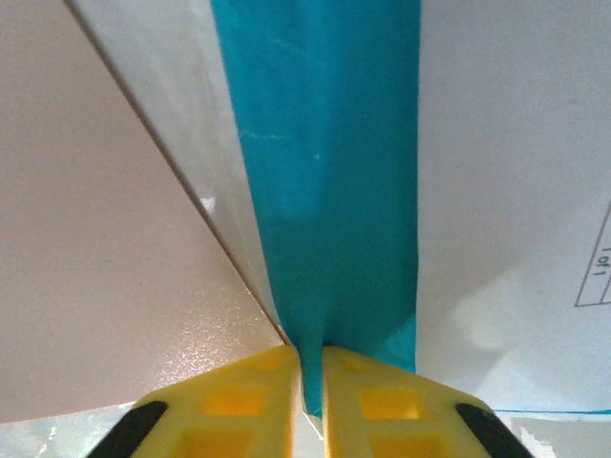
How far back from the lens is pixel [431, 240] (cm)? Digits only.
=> 7.7
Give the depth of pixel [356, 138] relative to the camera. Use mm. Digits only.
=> 65
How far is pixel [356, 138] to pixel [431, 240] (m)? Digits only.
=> 0.028
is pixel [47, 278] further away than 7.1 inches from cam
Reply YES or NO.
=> NO
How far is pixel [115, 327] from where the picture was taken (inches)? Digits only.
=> 3.6
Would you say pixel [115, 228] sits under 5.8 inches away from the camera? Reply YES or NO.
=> YES
